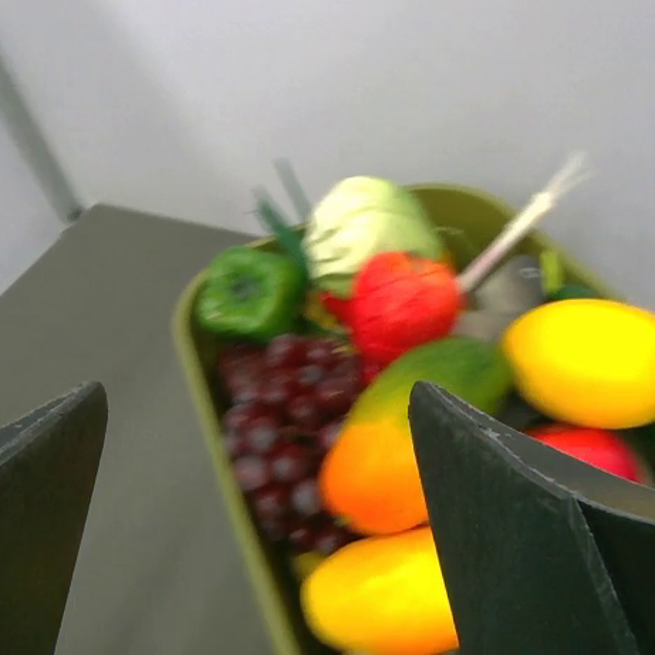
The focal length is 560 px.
Scrolling through this picture from its lower end, which of the orange-and-green fruit at (371, 488) or the yellow lemon at (594, 363) do you come across first? the orange-and-green fruit
Starting at the yellow lemon at (594, 363) and applying the offset to the orange-and-green fruit at (371, 488) twice, on which side of the orange-and-green fruit at (371, 488) do you land, left or right? left
Suppose the camera faces due south. Is the orange-and-green fruit at (371, 488) on the west or east side of the green pepper at (250, 299)? west
From the camera's view, is the claim 'the green pepper at (250, 299) is not left of the yellow lemon at (594, 363)' mistaken? yes
With y measured upward from the image's bottom edge, is the y of the yellow lemon at (594, 363) greater than the y of the orange-and-green fruit at (371, 488)? yes
